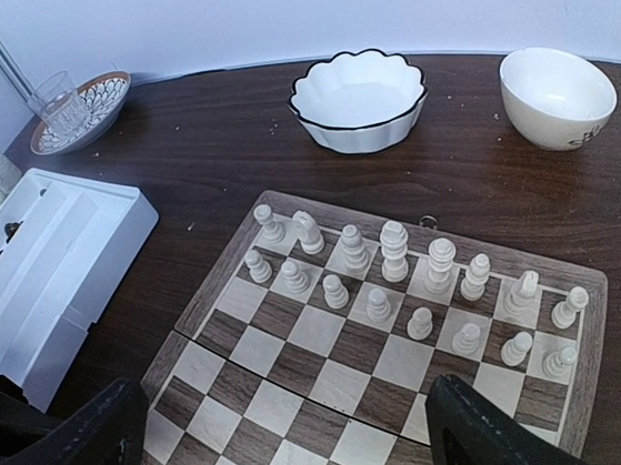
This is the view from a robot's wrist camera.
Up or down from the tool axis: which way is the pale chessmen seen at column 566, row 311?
down
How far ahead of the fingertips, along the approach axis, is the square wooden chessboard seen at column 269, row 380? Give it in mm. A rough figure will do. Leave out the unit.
96
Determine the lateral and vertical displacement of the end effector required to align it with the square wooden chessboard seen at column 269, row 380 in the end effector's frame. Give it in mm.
left: 9, down: 107
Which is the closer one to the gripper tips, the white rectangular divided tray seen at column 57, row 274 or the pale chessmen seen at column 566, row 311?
pale chessmen
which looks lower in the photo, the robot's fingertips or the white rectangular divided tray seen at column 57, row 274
the robot's fingertips
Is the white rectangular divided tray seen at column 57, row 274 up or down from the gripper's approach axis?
down
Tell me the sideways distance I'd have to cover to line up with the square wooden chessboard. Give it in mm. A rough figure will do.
left: 9
